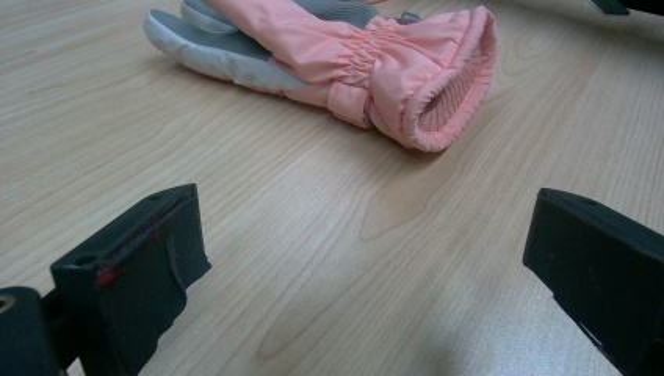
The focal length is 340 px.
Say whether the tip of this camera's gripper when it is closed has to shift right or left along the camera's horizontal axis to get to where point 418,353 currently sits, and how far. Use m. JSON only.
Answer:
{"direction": "right", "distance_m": 0.019}

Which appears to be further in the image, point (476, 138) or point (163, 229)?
point (476, 138)

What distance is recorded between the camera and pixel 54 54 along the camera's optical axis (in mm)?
246

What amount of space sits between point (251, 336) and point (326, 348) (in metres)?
0.026

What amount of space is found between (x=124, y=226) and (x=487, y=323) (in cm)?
11.7

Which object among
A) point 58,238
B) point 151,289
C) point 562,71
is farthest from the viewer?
point 562,71

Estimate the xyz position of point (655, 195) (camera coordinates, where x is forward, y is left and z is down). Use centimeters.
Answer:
(16.1, -15.4, 0.3)

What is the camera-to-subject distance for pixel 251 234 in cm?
14.4

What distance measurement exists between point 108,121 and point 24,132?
43 mm

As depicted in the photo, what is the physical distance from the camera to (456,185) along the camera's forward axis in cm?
16.4

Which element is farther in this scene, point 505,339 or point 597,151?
point 597,151

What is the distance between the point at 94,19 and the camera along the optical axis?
11.37 inches

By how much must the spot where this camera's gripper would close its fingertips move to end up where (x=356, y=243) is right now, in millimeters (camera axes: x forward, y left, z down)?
(28, 0, 15)

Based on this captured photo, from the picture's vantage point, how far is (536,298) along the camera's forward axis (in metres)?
0.126

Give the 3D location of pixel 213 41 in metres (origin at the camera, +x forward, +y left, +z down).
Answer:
(0.210, 0.074, -0.091)

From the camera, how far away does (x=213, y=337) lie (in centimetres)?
11.6

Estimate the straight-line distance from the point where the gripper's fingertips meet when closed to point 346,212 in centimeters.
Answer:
3.9

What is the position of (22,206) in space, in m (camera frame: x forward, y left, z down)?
(0.152, 0.140, 0.008)

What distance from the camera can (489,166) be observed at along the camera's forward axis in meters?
0.173

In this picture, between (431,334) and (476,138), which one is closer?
(431,334)

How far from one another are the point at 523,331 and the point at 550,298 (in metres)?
0.019

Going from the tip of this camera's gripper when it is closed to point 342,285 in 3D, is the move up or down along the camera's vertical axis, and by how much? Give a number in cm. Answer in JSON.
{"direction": "down", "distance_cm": 2.9}

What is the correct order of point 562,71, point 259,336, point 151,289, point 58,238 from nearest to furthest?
point 151,289
point 259,336
point 58,238
point 562,71

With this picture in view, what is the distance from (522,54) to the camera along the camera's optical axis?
10.02 inches

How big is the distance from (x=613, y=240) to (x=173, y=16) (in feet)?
0.830

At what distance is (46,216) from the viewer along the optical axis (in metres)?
0.148

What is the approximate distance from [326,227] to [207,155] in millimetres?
77
